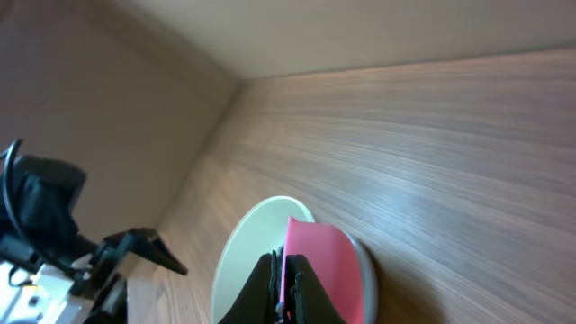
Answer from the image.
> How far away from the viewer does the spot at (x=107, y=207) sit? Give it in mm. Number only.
880
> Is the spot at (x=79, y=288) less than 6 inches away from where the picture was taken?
no
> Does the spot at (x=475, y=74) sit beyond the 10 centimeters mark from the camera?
yes
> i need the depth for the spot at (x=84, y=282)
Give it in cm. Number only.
27.2
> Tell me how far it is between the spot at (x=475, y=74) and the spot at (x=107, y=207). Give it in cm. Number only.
96.6
